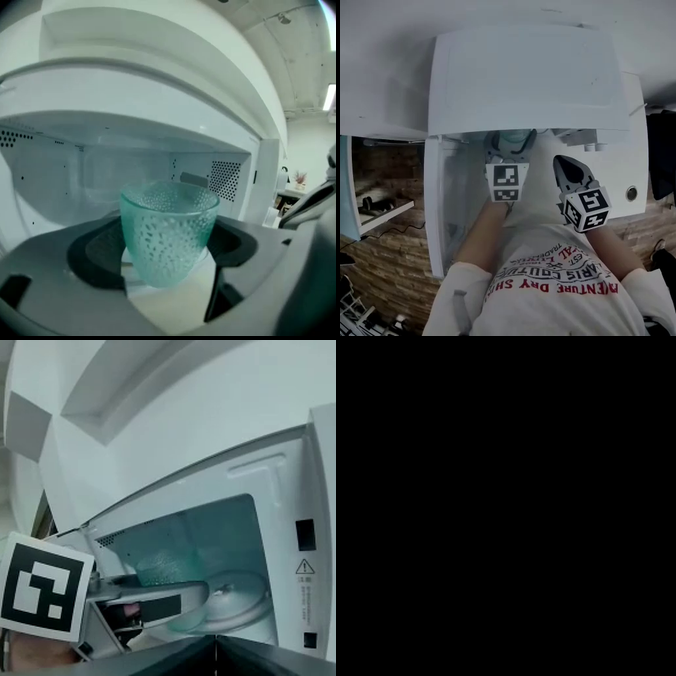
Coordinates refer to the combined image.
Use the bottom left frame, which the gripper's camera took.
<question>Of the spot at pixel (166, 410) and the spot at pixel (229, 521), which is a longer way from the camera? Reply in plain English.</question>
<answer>The spot at pixel (166, 410).</answer>
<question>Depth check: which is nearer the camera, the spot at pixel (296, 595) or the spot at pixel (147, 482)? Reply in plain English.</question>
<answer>The spot at pixel (296, 595) is closer to the camera.</answer>
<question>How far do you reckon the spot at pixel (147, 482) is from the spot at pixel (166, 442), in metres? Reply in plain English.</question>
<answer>Just about 0.149 m.</answer>
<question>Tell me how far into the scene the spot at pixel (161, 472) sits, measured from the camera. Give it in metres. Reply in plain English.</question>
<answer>It's 0.553 m away.</answer>
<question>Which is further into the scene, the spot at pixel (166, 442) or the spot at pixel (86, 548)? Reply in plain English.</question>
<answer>The spot at pixel (166, 442) sits farther back.</answer>
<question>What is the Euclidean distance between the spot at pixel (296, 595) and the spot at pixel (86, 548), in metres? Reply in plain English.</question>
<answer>0.311 m or so.</answer>
